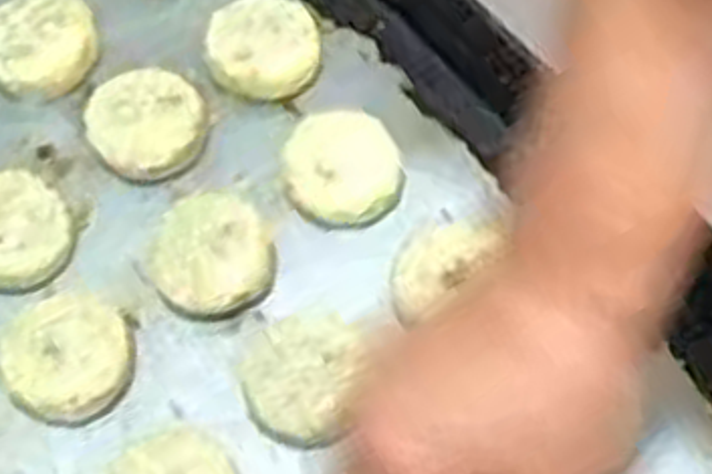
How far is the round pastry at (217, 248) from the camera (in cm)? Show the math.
Edges: (143, 260), (276, 260)
Real size ~ 6.1 cm
Size in the image = 276 - 143 = 133 px
Focal length ~ 1440 px
Depth = focal length * real size / size in the image = 1440 * 6.1 / 133 = 66.0 cm
